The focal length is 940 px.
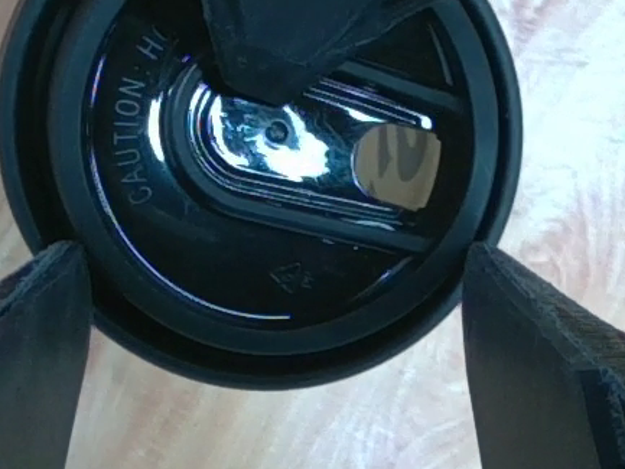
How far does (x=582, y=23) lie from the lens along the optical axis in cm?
26.2

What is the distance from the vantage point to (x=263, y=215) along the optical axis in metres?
0.146

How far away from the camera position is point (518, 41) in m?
0.260

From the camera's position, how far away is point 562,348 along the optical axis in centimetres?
10.1

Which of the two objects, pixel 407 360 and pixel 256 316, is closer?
pixel 256 316

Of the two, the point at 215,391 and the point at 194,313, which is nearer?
the point at 194,313

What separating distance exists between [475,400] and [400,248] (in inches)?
1.02

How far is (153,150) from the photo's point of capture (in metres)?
0.143

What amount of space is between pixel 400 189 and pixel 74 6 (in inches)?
2.31

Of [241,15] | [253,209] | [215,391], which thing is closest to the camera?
[241,15]

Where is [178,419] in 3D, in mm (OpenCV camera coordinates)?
(-36, 49, 256)

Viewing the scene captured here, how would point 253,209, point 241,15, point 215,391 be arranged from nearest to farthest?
point 241,15 < point 253,209 < point 215,391

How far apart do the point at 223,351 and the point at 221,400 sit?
0.361 ft

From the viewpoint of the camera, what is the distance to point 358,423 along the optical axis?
0.866 feet

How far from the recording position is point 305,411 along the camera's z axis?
0.261 m

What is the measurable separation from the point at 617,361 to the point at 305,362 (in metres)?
0.064

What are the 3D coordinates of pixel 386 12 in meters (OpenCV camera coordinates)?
(0.010, -0.031, 0.128)

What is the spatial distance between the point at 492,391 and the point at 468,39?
5.5 cm

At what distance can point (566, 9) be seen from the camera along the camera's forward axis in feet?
0.857

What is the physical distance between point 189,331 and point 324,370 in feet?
0.075

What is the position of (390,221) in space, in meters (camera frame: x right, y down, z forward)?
(0.012, -0.002, 0.150)

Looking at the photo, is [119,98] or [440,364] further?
[440,364]

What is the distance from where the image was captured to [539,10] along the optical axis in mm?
260
